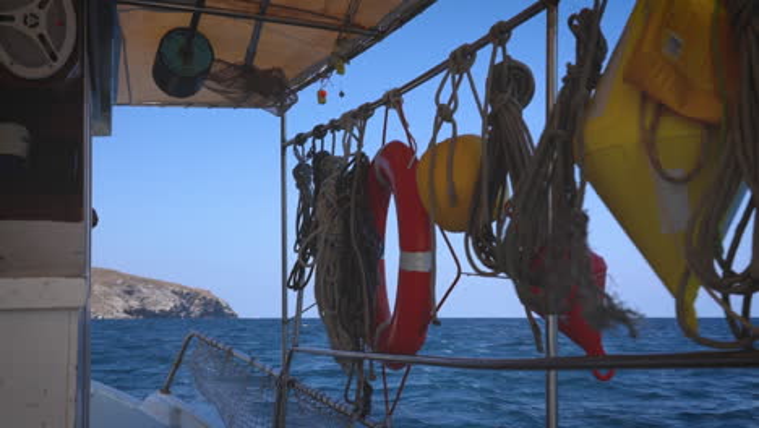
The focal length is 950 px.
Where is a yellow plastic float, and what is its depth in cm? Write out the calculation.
Position in the image: (461, 180)
Opposite edges: (443, 229), (459, 135)
Size in the image = sqrt((459 - 443)^2 + (229 - 135)^2) = 95 px
Actual size: about 26.5 cm
Depth = focal length * actual size / size in the image = 950 * 26.5 / 95 = 265.0 cm
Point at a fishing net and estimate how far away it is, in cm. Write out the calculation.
Position in the image: (252, 86)
Opposite edges: (208, 75), (297, 99)
Size in the image = sqrt((297 - 208)^2 + (99 - 75)^2) = 92 px
Actual size: about 39.4 cm
Depth = focal length * actual size / size in the image = 950 * 39.4 / 92 = 406.8 cm
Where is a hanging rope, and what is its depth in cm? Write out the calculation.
Position in the image: (346, 252)
Opposite edges: (343, 119), (359, 414)
Size in the image = sqrt((359 - 343)^2 + (414 - 119)^2) = 295 px
Actual size: about 105.7 cm
Depth = focal length * actual size / size in the image = 950 * 105.7 / 295 = 340.4 cm
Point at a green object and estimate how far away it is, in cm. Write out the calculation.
Position in the image: (182, 62)
Opposite edges: (172, 96), (192, 29)
Size in the image = sqrt((192 - 172)^2 + (96 - 29)^2) = 70 px
Actual size: about 27.6 cm
Depth = focal length * actual size / size in the image = 950 * 27.6 / 70 = 374.6 cm
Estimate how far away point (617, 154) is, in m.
2.17
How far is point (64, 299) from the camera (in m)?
2.42
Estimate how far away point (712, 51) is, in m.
2.08
